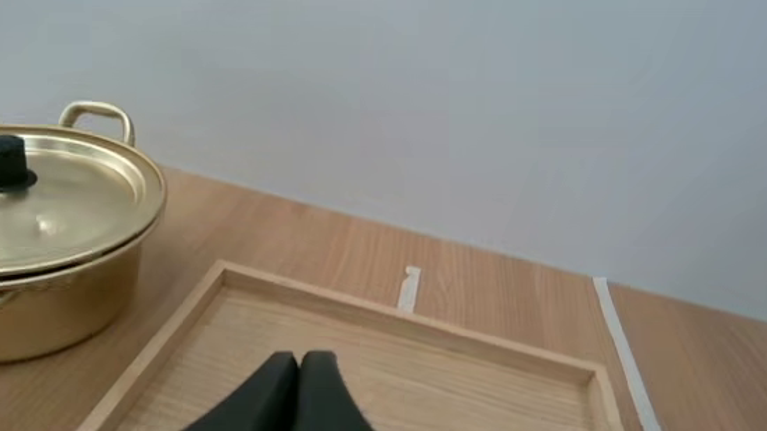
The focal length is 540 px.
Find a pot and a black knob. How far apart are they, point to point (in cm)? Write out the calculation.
Pot: pixel (35, 216), depth ≈ 27.8 cm
Black knob: pixel (2, 151), depth ≈ 27.7 cm
Difference across the image ≈ 3.8 cm
Depth difference = 27.8 - 27.7 = 0.1 cm
Straight-line distance = √(difference across the image² + depth difference²) = √(3.8² + 0.1²) = 3.8 cm
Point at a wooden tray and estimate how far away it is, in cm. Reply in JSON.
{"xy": [506, 423], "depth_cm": 30.3}
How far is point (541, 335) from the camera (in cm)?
39.2
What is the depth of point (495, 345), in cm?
33.8
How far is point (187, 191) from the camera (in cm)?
47.5
